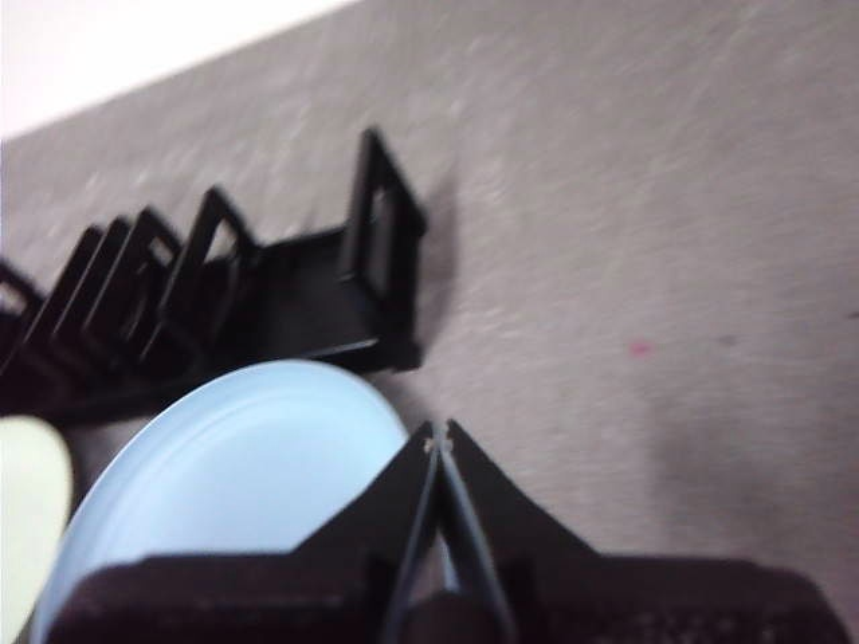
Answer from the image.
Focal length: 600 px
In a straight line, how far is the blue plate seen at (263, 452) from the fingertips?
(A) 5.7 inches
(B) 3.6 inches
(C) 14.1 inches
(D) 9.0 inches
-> (D) 9.0 inches
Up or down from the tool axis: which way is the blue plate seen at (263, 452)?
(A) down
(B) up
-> (A) down
